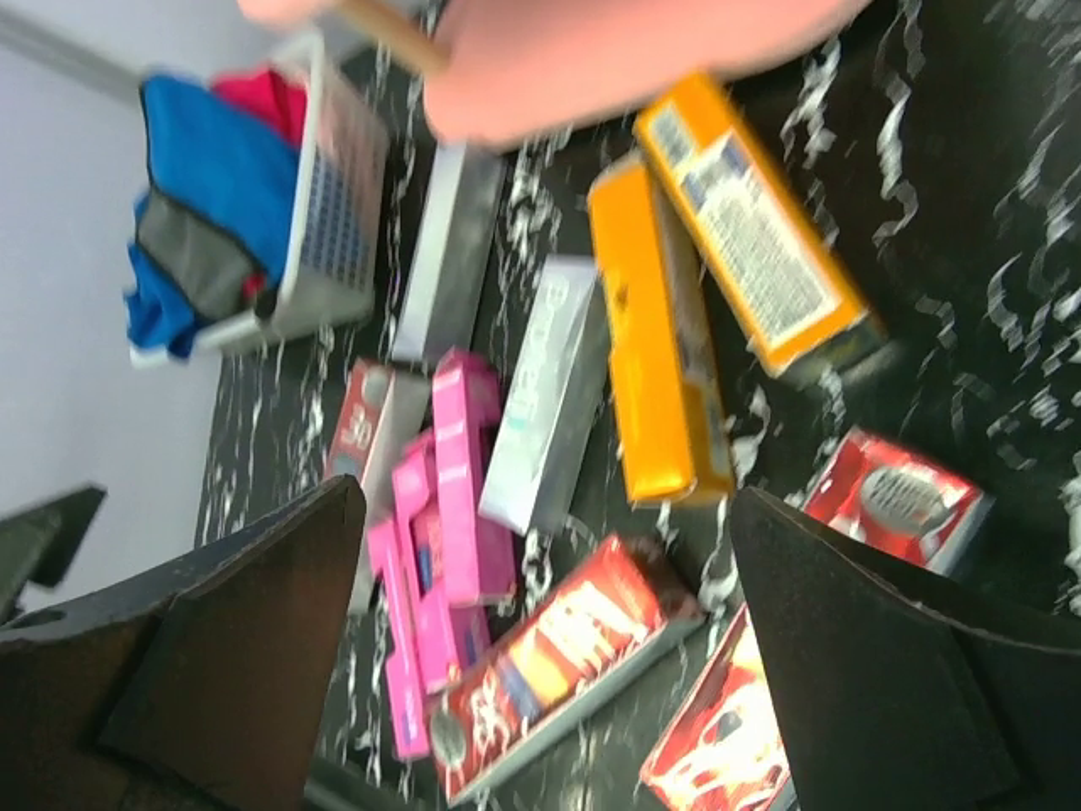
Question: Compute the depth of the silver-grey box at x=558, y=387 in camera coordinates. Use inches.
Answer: Approximately 15.9 in.

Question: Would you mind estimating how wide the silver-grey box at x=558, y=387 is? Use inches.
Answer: Approximately 2.2 in.

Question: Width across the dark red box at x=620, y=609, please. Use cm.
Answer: Approximately 6.1 cm.

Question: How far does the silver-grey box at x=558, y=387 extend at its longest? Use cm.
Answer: Approximately 17.2 cm.

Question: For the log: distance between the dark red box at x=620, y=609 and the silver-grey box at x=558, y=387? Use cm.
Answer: Approximately 13.5 cm.

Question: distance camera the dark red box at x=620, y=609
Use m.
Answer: Approximately 0.343 m.

